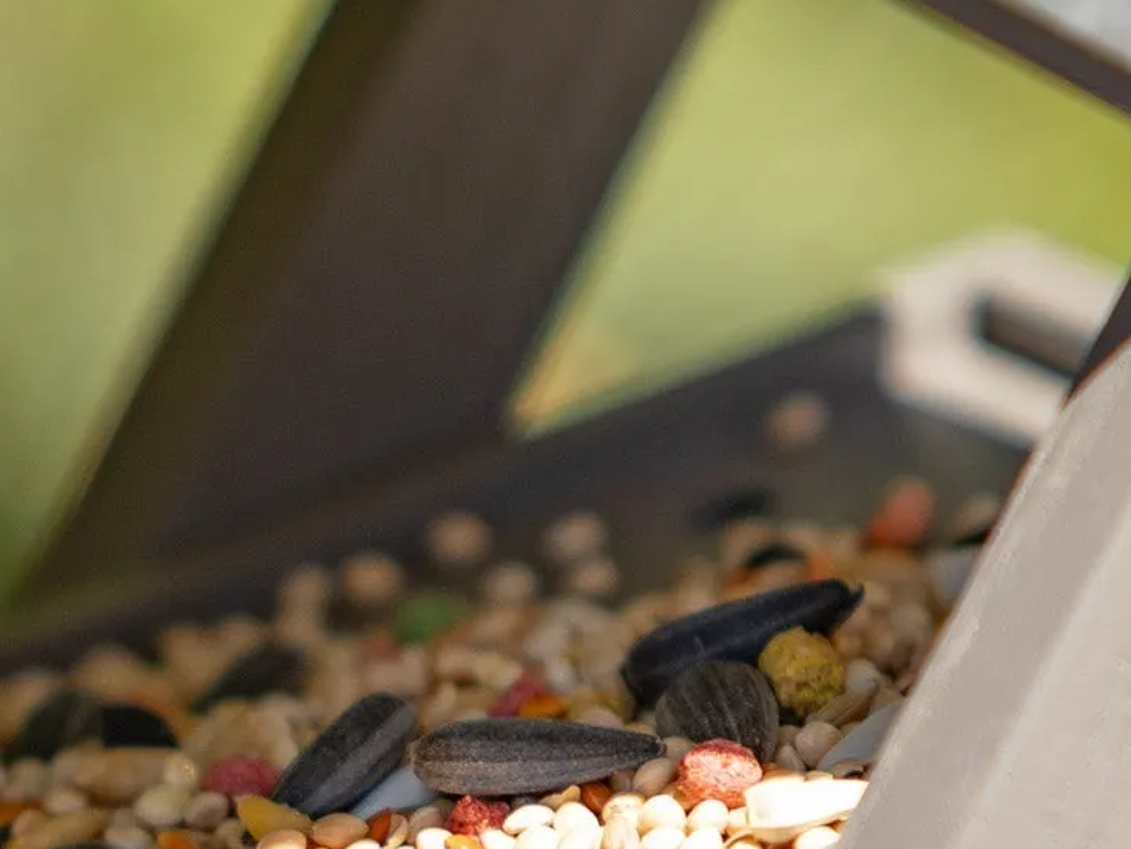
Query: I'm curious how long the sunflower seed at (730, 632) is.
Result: About 0.013 meters.
